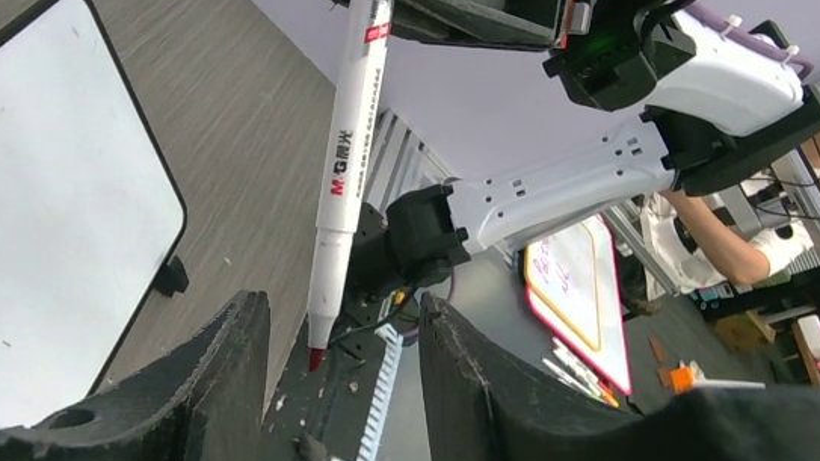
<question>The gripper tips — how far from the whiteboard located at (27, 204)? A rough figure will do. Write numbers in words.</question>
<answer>ten inches</answer>
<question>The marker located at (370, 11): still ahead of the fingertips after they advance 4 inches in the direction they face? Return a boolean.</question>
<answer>false</answer>
